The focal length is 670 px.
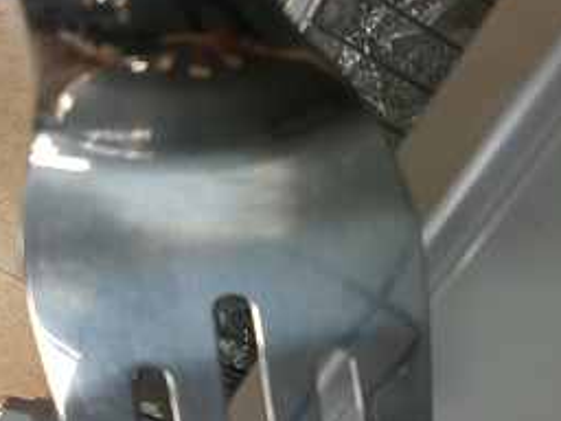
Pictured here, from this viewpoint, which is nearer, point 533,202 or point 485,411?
point 533,202

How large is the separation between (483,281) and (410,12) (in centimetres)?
17.6

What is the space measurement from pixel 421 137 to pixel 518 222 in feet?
0.089

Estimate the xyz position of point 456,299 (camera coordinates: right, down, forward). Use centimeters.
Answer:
(3.7, 1.9, 14.1)

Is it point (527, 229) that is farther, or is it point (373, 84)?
point (373, 84)

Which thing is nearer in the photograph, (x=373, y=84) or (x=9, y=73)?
(x=373, y=84)

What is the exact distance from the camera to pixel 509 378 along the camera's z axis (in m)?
0.149

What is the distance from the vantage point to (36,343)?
1.427 ft

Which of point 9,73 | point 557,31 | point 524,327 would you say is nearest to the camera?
point 557,31

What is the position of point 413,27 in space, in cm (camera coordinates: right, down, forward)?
(5.7, -7.9, 28.7)

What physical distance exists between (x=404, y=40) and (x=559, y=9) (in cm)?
16.9

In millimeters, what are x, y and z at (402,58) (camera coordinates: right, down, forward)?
(54, -67, 292)

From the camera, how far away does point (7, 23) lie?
0.352m

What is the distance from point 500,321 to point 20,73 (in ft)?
0.992

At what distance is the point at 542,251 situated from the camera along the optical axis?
13.6 cm

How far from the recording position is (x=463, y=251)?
13.8 centimetres

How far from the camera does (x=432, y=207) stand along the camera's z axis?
5.42 inches

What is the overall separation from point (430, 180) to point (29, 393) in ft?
1.274

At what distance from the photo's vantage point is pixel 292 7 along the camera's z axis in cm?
26.5

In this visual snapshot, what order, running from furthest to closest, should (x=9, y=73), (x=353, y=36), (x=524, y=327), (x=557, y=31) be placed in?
(x=9, y=73) > (x=353, y=36) > (x=524, y=327) > (x=557, y=31)

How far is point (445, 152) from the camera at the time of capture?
0.453 feet

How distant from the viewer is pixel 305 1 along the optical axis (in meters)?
0.265

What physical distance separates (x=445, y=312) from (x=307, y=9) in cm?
16.4
